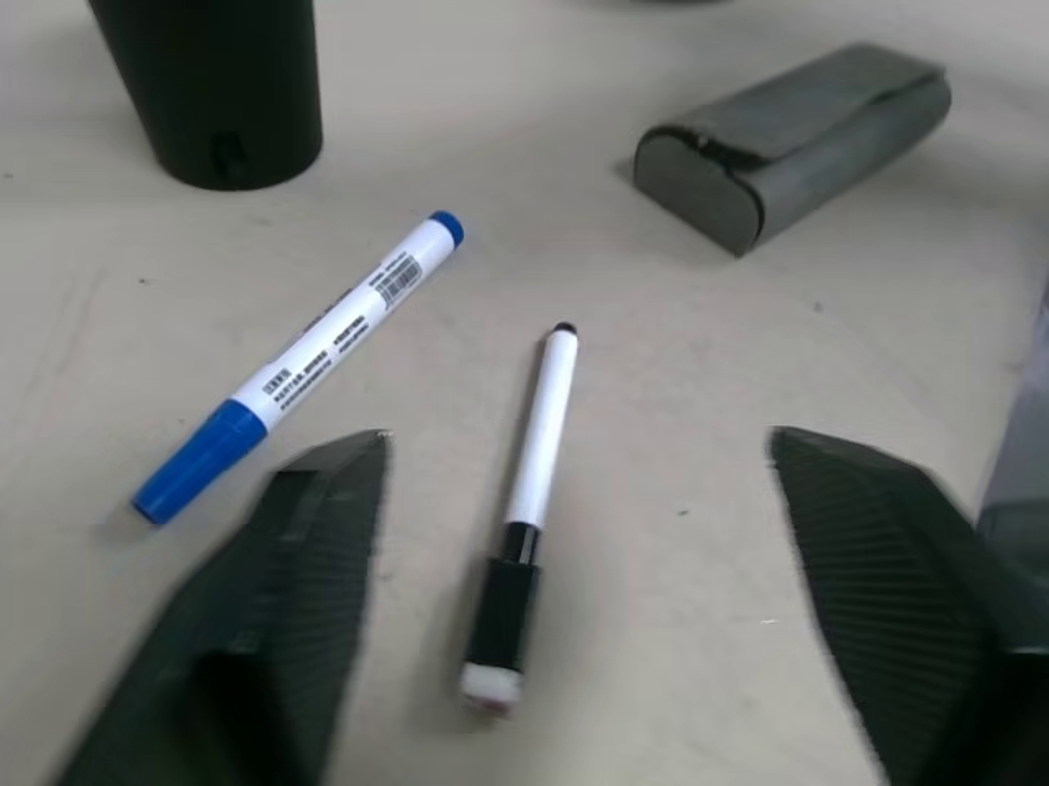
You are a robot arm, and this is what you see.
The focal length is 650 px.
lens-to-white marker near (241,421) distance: 15.5 cm
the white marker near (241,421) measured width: 1.2 cm
